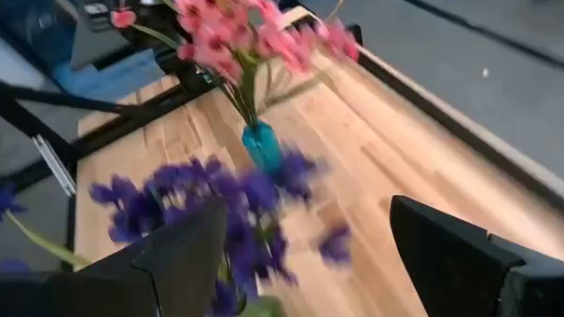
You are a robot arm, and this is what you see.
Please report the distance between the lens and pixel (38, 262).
About 62.0 cm.
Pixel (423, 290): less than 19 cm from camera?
Yes.
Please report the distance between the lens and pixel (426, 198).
About 47.4 cm.
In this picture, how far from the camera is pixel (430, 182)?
About 48.8 cm.
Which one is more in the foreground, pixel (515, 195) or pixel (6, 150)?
Pixel (515, 195).
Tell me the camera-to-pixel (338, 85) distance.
About 69.1 cm.
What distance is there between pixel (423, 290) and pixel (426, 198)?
About 43.2 cm.
